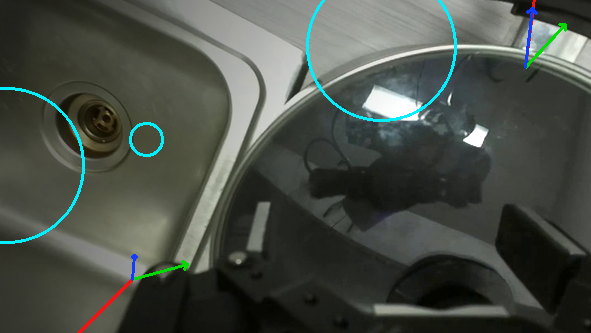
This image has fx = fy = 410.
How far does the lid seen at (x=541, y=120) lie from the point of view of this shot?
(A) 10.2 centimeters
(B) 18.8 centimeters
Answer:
B
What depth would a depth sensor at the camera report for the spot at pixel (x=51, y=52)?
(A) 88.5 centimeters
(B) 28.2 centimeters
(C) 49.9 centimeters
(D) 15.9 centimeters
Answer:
C
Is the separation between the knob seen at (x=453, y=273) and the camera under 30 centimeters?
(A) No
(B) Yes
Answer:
B
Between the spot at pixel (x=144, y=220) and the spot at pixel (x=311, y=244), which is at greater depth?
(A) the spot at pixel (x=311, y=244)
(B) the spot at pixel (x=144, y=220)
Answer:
B
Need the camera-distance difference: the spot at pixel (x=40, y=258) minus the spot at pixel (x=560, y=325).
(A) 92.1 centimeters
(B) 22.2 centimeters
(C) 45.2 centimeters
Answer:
C
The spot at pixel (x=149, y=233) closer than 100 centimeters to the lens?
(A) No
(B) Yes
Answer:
B
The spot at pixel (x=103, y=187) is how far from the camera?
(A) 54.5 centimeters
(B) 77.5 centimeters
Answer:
A
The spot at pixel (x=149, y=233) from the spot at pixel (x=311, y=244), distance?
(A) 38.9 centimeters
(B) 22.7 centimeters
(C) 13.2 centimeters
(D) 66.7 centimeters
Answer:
A
